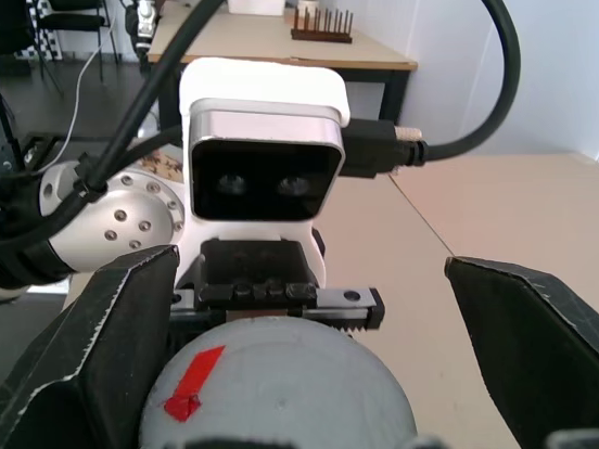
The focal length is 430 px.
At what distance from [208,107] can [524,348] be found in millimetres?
87

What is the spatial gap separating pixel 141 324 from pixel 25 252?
0.575 feet

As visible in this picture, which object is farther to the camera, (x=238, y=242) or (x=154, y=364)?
(x=238, y=242)

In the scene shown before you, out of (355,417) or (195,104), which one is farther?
(195,104)

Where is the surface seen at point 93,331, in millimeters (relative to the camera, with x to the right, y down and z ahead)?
(-30, 16, 61)

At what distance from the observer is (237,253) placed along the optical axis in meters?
0.141

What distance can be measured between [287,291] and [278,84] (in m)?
0.060

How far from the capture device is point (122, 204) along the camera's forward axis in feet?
0.660

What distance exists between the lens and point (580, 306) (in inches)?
2.76

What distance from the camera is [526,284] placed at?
0.075m

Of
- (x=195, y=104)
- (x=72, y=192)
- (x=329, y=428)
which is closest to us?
(x=329, y=428)

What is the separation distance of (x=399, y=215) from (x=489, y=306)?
472 mm

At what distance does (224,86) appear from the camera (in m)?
0.110

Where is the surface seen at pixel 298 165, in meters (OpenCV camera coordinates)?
(0.000, -0.016, 0.120)

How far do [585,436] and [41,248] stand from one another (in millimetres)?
227

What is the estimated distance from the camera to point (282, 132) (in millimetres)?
111

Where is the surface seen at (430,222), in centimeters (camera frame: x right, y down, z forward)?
(16.2, -0.2, 53.9)

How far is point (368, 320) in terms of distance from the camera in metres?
0.141

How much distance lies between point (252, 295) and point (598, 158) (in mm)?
839

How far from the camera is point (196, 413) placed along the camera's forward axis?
0.229 ft

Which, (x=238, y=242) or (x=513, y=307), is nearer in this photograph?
(x=513, y=307)

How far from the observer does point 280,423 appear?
6.8 centimetres

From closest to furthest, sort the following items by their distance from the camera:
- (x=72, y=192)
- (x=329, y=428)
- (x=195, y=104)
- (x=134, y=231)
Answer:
1. (x=329, y=428)
2. (x=195, y=104)
3. (x=72, y=192)
4. (x=134, y=231)
